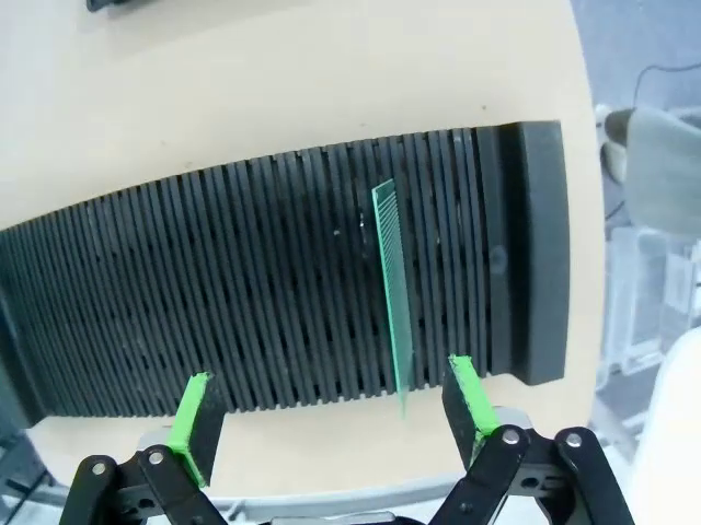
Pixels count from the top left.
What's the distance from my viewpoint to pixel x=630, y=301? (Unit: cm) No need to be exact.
124 cm
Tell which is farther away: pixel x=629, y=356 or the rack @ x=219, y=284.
Pixel x=629, y=356
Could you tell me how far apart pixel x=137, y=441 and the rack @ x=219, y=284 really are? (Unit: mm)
194 mm
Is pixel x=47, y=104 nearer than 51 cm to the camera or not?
Yes
